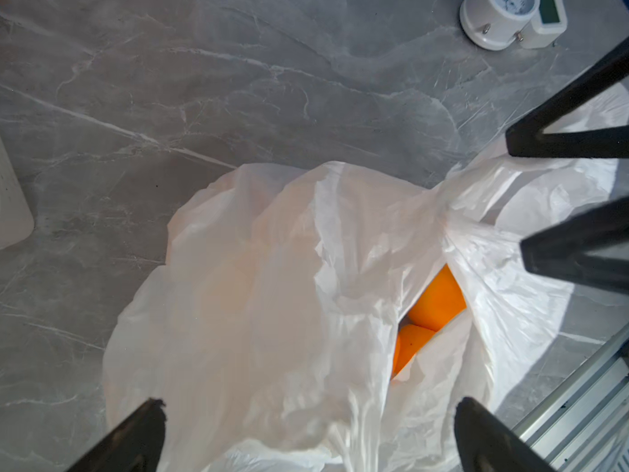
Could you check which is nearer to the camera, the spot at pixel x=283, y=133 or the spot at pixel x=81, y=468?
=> spot at pixel x=81, y=468
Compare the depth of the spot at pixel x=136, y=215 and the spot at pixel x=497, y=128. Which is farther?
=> spot at pixel x=497, y=128
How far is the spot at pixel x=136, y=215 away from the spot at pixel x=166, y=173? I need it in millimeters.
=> 54
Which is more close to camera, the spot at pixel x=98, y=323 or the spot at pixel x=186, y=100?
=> spot at pixel x=98, y=323
